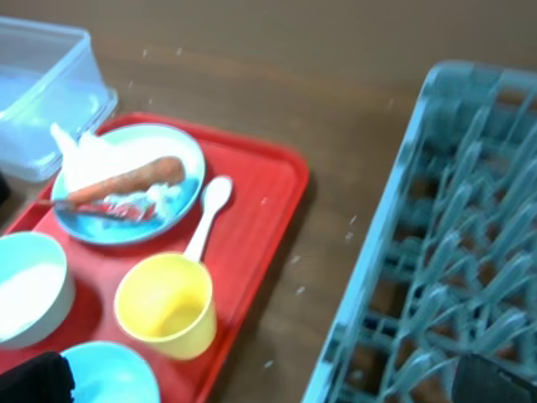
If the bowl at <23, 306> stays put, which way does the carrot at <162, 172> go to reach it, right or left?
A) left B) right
A
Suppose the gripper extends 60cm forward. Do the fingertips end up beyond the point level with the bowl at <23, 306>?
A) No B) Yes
B
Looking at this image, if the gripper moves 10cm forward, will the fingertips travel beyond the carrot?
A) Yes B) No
B
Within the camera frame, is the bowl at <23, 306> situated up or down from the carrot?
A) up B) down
B
